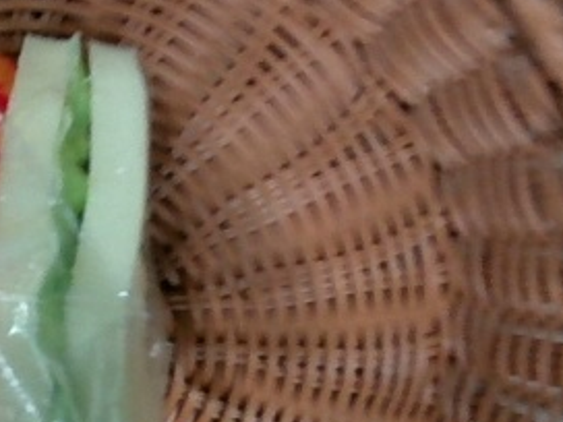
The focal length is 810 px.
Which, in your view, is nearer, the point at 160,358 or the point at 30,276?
the point at 30,276

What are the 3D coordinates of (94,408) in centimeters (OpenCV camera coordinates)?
(-3.9, 4.1, 16.4)

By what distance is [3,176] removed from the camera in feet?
0.529

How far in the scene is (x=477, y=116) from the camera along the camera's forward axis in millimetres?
186

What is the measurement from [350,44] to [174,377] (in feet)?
0.323

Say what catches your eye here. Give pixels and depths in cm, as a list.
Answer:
- sandwich (15, 360): 15.7 cm

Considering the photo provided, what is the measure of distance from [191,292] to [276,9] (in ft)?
0.250

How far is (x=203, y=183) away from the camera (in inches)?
8.01

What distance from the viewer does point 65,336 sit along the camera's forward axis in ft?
0.531

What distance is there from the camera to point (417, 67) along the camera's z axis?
0.611 feet

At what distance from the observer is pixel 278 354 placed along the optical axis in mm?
218

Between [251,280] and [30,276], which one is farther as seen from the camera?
[251,280]

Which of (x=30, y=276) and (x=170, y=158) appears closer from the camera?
(x=30, y=276)

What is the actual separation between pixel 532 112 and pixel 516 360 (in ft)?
0.207

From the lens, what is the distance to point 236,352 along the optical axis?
0.216m

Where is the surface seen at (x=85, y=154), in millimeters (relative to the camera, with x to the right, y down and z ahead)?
(-42, -12, 168)

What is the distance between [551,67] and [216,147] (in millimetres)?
79

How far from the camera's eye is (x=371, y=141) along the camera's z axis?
0.661 ft
